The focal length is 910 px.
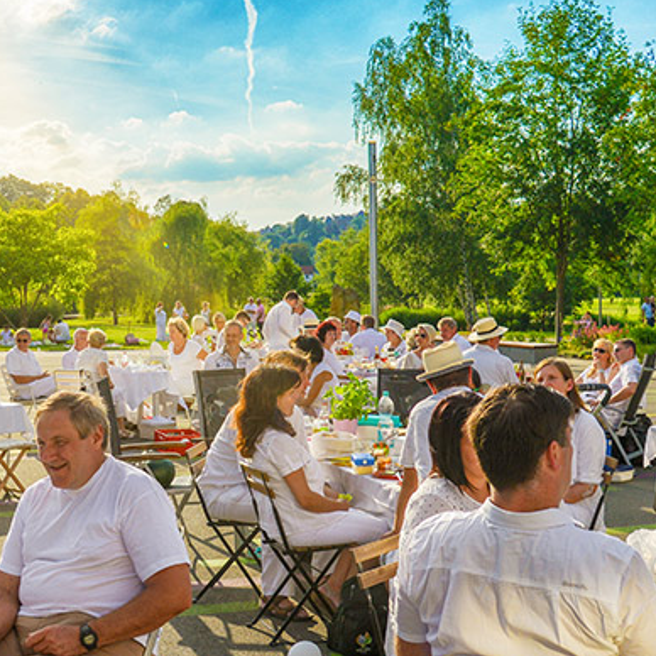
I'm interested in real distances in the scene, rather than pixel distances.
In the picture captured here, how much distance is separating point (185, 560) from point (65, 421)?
2.26 ft

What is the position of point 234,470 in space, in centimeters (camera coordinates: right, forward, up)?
(-62, 604, -94)

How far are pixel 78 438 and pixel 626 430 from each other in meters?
8.19

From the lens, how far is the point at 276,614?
559 centimetres

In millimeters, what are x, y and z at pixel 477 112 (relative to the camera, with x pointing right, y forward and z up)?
(4861, 29874, 7033)

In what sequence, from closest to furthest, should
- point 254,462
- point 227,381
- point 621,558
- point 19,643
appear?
1. point 621,558
2. point 19,643
3. point 254,462
4. point 227,381

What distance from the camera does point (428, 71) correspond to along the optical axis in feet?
125

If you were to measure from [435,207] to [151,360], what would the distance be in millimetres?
25089

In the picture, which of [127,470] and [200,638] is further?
[200,638]

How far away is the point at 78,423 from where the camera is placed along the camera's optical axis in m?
3.45

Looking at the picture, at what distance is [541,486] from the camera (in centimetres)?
249

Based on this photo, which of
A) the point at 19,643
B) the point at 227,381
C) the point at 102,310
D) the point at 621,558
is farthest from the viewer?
the point at 102,310

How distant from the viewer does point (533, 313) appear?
42629 mm

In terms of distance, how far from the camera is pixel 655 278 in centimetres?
3177

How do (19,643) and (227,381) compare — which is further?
(227,381)

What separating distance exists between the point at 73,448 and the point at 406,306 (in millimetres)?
41604

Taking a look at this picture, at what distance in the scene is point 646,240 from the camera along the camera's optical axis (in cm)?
3032

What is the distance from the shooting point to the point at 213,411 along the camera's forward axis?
339 inches

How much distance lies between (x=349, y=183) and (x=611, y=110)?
14.1 m

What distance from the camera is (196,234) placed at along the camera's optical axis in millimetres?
55477

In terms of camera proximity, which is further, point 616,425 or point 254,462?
point 616,425

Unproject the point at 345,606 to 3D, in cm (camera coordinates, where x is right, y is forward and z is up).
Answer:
(9, 510, -152)

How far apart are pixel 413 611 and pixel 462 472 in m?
1.10
